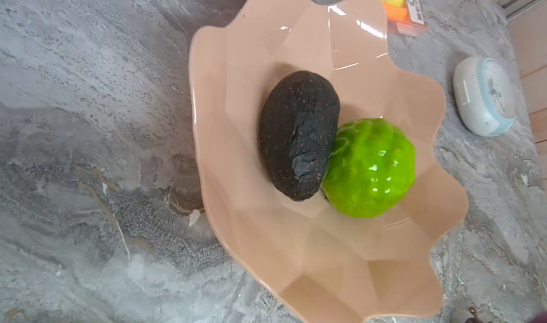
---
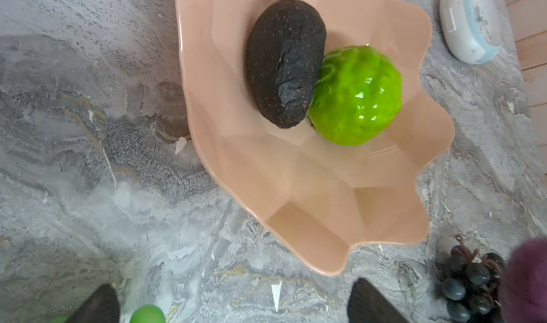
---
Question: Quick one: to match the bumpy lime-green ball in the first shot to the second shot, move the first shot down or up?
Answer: up

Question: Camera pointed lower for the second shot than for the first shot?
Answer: yes

